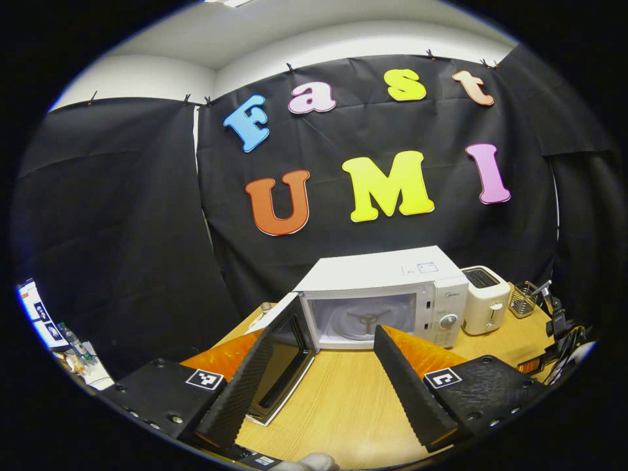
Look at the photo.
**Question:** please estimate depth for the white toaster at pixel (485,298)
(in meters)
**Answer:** 0.350

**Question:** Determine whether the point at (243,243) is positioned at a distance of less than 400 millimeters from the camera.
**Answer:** No

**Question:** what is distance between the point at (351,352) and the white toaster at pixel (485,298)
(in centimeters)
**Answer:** 38.3

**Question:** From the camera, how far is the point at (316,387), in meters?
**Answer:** 0.365

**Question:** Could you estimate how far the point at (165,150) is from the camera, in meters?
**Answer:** 0.743

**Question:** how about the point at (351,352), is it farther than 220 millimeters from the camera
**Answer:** Yes

